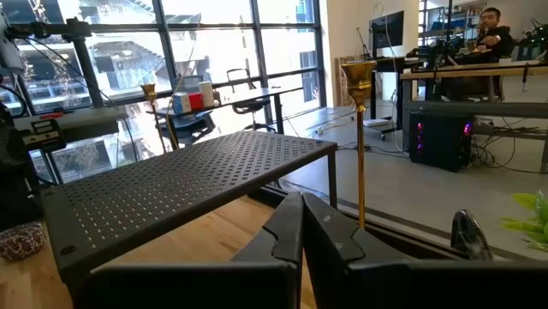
When the spot at pixel (x=139, y=244) and the spot at pixel (x=276, y=221) are compared by camera distance, the farther is the spot at pixel (x=139, y=244).
From the camera, the spot at pixel (x=269, y=41) is more distant than the spot at pixel (x=457, y=69) by 2024 millimeters.
In terms of distance to the camera, between the spot at pixel (x=510, y=45) and the spot at pixel (x=75, y=283) the larger belongs to the spot at pixel (x=510, y=45).
